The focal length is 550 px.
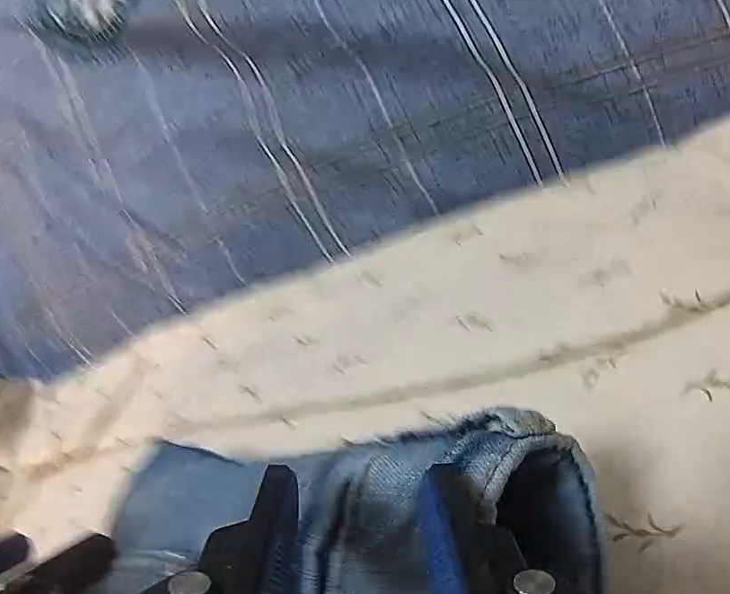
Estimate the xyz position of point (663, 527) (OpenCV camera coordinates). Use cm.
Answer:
(9.4, 7.0, 14.4)

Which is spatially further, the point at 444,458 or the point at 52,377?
the point at 52,377

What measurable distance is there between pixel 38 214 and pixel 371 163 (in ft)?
1.058

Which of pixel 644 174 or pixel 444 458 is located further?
pixel 644 174

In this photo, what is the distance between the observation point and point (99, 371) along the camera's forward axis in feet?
1.539

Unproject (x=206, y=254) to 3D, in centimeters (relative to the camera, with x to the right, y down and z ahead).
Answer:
(-12.0, -3.3, 40.8)

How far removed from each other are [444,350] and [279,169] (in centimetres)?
17.9

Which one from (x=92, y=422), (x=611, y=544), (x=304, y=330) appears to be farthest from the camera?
(x=92, y=422)

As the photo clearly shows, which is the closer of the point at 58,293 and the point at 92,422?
the point at 92,422

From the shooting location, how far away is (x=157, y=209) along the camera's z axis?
405 millimetres

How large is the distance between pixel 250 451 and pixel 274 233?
0.526 ft

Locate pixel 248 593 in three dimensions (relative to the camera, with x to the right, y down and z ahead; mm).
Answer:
(-19, 48, 79)

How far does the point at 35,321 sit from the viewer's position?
19.31 inches

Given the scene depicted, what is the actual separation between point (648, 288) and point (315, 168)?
226mm

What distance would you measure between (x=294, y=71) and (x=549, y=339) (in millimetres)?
233

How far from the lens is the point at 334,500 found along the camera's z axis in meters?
0.140

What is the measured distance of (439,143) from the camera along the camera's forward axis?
328 millimetres

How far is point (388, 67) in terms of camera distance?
0.319 meters

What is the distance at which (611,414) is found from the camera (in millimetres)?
187

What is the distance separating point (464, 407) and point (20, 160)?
452 millimetres

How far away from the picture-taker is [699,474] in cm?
14.7

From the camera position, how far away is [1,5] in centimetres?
38.9

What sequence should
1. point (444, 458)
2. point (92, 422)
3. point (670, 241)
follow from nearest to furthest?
1. point (444, 458)
2. point (670, 241)
3. point (92, 422)
